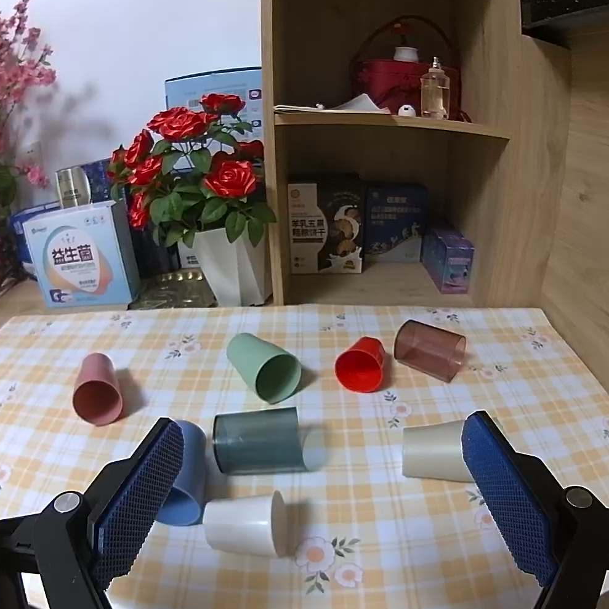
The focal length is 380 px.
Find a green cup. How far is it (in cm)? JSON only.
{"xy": [282, 373], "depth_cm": 52.2}
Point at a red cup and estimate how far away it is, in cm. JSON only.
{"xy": [358, 367], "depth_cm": 53.2}
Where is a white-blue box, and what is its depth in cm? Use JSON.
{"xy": [80, 250], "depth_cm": 73.6}
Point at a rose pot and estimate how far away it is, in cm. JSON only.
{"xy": [238, 270], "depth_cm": 70.0}
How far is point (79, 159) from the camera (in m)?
0.89
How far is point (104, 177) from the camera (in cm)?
75.9
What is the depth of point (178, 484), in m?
0.31
